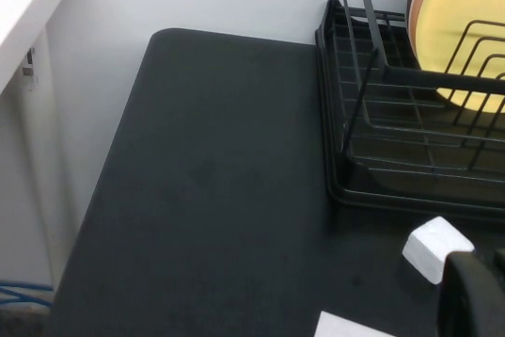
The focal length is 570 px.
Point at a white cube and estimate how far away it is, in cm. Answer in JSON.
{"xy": [429, 245], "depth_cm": 42.3}
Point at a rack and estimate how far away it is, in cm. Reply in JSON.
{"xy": [405, 150], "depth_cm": 53.4}
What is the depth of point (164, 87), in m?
0.597
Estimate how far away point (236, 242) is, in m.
0.440
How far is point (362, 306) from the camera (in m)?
0.407
